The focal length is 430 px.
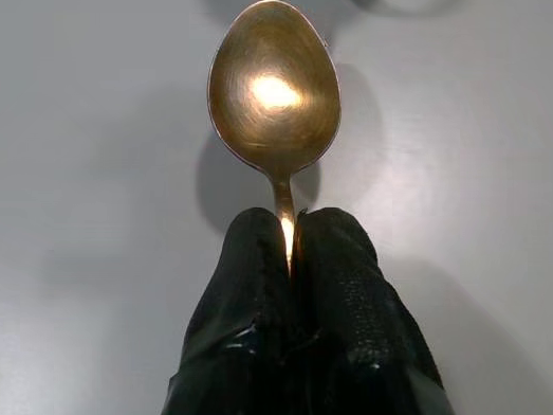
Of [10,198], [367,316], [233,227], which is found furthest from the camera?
[10,198]

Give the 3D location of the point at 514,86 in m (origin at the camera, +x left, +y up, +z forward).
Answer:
(-0.083, 0.042, 0.155)

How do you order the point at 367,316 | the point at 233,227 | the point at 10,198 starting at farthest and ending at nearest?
1. the point at 10,198
2. the point at 233,227
3. the point at 367,316

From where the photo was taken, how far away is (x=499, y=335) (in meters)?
0.124

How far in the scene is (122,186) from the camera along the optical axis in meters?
0.143

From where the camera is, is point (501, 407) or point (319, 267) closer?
point (319, 267)

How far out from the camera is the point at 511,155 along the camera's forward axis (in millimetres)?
145

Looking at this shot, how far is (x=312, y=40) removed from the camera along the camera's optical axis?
0.398ft

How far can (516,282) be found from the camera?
0.426ft

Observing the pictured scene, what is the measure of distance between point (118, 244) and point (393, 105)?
105mm

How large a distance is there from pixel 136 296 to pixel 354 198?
0.075 metres

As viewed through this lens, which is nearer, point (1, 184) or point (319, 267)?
point (319, 267)

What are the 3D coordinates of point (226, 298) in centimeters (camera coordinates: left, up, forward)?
(0.8, -1.4, 6.7)

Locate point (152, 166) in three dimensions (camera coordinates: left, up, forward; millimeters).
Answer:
(42, 14, 145)

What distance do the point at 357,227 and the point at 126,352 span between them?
78 mm

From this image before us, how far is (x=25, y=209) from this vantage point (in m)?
0.141

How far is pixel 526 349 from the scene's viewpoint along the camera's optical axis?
12.3cm

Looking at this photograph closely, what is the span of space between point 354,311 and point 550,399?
0.086m

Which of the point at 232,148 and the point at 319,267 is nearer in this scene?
the point at 319,267

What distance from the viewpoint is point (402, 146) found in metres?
0.148

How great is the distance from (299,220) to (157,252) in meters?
0.053

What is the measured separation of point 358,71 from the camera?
6.29 inches

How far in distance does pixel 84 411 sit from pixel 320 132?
0.333ft
